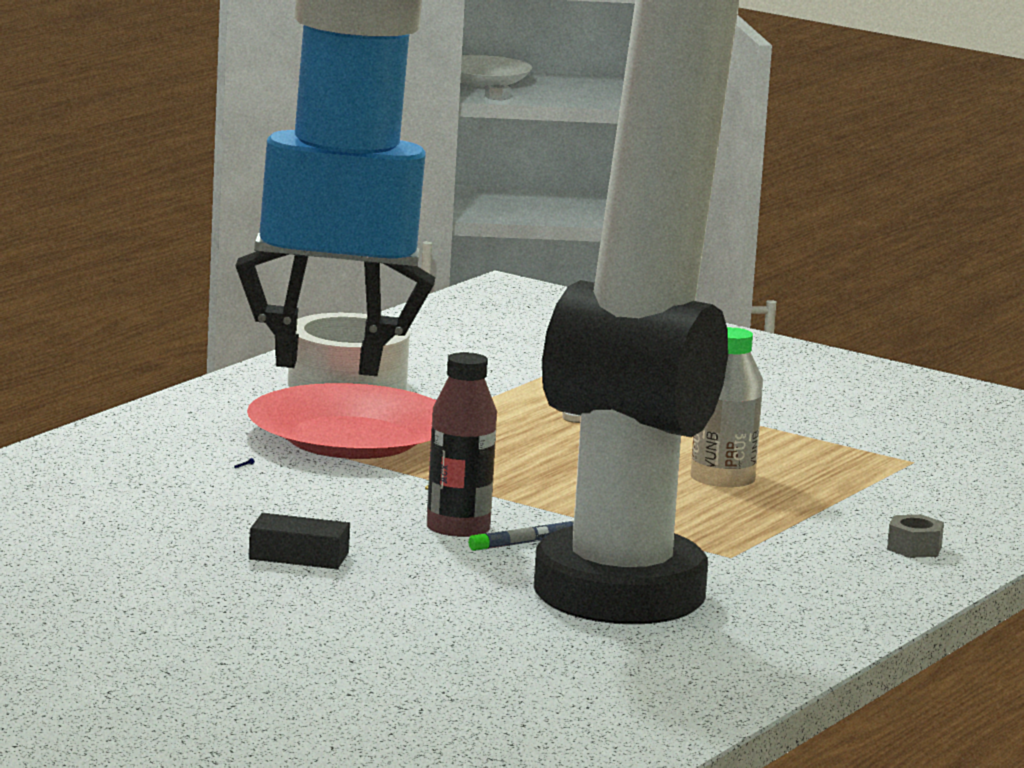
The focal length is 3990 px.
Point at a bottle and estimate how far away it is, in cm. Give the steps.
Location: (462, 450)
Endpoints: (457, 536), (468, 352)
Size in pixels = sqrt((468 - 457)**2 + (536 - 352)**2) = 184 px
Actual size ~ 13.7 cm
Depth = focal length * actual size / size in pixels = 3990 * 13.7 / 184 = 297.1 cm
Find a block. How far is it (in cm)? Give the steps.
Location: (299, 540)
Endpoints: (249, 535), (348, 546)
Size in pixels = sqrt((348 - 249)**2 + (546 - 535)**2) = 100 px
Actual size ~ 7.1 cm
Depth = focal length * actual size / size in pixels = 3990 * 7.1 / 100 = 283.3 cm
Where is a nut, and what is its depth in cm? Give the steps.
Location: (915, 536)
Endpoints: (888, 533), (942, 538)
Size in pixels = sqrt((942 - 888)**2 + (538 - 533)**2) = 54 px
Actual size ~ 4.0 cm
Depth = focal length * actual size / size in pixels = 3990 * 4.0 / 54 = 295.6 cm
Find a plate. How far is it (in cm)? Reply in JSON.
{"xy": [346, 419], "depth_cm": 320.3}
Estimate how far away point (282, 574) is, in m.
2.860
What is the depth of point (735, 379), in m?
3.083
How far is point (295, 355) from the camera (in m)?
2.357
